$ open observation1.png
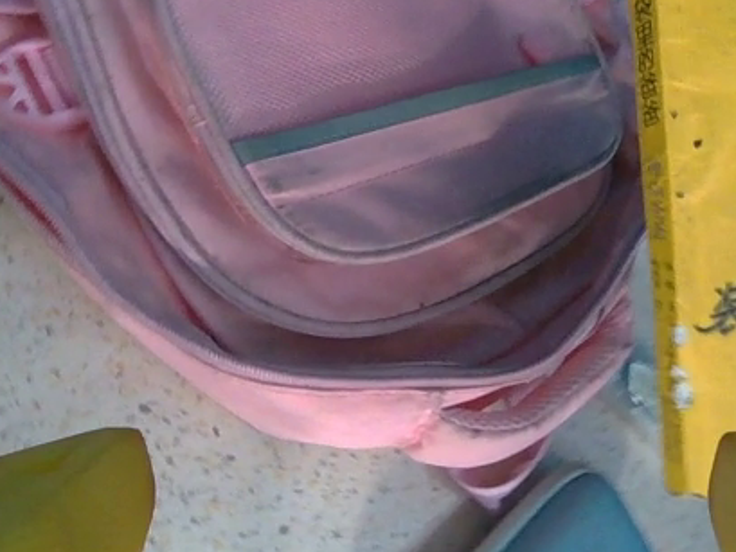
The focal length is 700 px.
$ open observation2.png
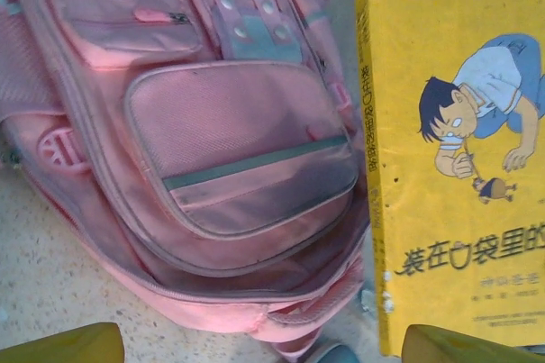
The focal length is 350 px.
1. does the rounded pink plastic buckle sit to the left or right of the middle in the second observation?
left
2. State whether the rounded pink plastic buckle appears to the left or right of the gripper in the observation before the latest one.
left
